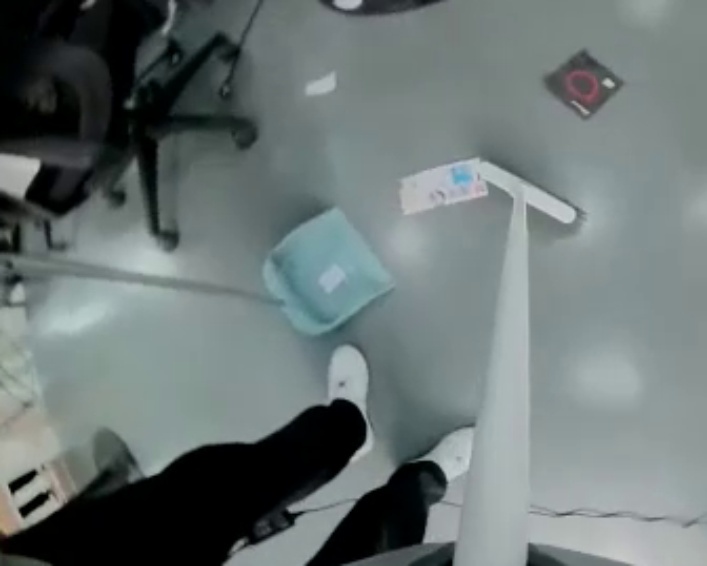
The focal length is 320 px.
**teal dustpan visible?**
yes

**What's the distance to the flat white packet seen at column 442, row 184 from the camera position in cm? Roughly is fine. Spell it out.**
seventy-seven centimetres

